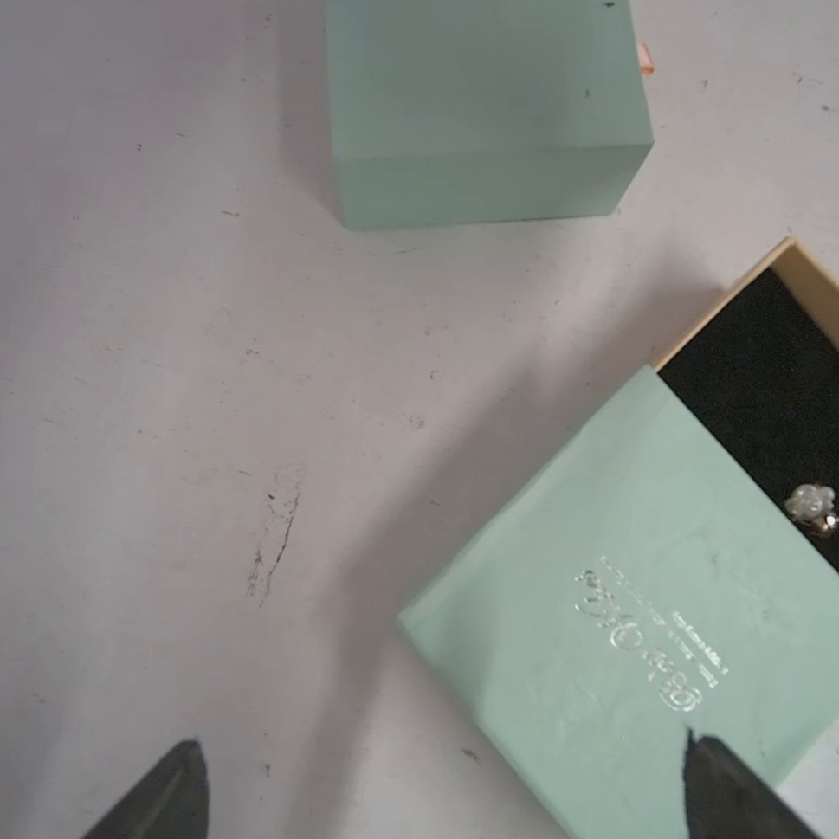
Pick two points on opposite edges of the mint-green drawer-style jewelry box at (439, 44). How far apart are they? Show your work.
True span ≈ 8.9 cm
Edge pixels: (327, 51), (633, 33)
Apparent span = √((633 − 327)² + (51 − 33)²) = 307 px
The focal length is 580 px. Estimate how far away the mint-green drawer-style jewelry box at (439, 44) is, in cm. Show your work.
Distance from the camera = focal length × true span / apparent span = 580 × 8.9 / 307 = 16.8 cm
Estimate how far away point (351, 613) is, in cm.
17.4
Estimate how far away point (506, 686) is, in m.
0.140
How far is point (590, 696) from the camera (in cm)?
14.1
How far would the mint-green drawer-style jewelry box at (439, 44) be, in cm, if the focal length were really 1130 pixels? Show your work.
Distance from the camera = focal length × true span / apparent span = 1130 × 8.9 / 307 = 32.8 cm
